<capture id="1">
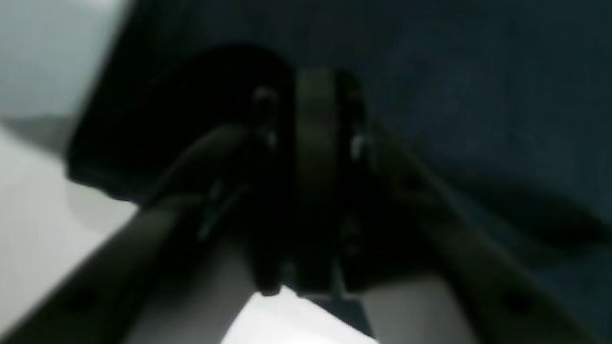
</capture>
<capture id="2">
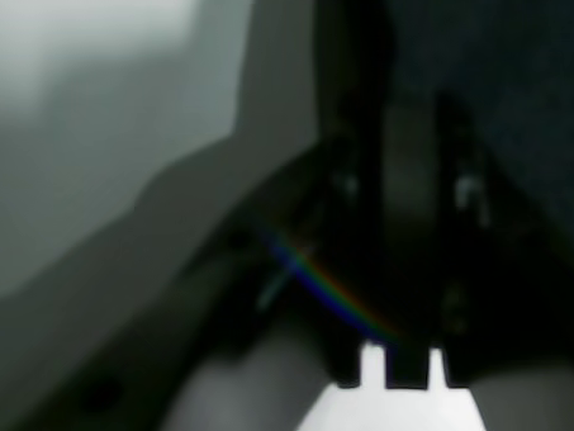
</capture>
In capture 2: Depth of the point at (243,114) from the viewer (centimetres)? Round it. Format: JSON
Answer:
{"estimate_cm": 12}
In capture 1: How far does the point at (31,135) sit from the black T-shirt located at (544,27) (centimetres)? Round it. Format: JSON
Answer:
{"estimate_cm": 25}
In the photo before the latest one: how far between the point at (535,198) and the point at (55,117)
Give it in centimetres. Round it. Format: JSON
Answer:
{"estimate_cm": 20}
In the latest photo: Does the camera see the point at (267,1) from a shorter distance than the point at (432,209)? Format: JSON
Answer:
{"estimate": false}
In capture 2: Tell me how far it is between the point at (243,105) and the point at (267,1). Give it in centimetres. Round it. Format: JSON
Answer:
{"estimate_cm": 2}
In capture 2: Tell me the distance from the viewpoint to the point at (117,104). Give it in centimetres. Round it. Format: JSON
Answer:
{"estimate_cm": 11}
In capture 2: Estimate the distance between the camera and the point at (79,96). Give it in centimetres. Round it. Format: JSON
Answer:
{"estimate_cm": 11}
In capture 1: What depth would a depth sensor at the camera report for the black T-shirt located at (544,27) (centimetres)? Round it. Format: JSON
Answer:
{"estimate_cm": 27}
